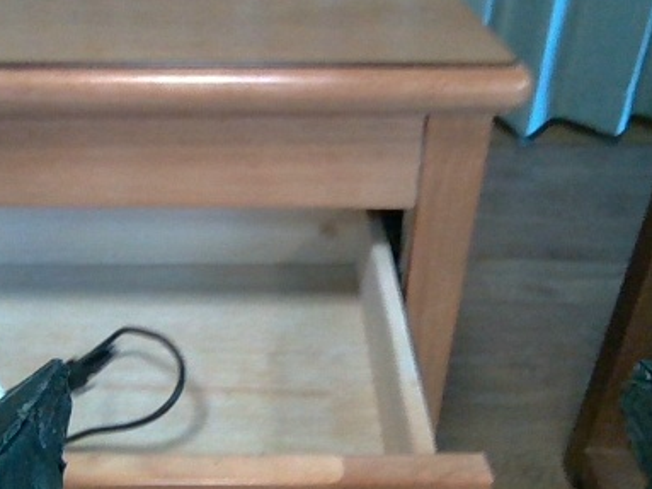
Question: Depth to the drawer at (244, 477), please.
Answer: 254mm

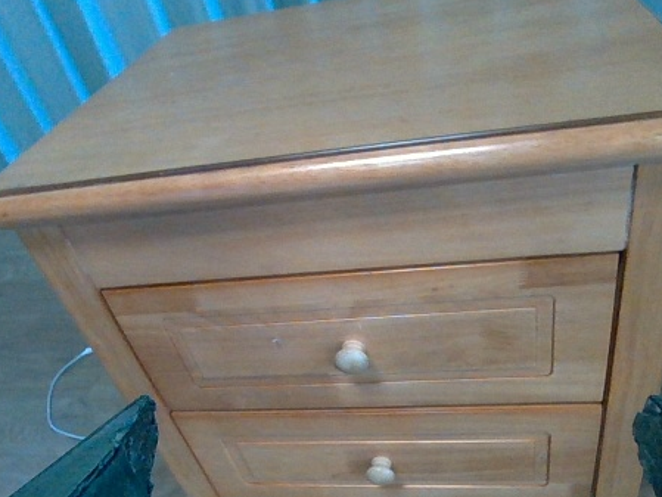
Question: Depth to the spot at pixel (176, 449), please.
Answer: 576mm

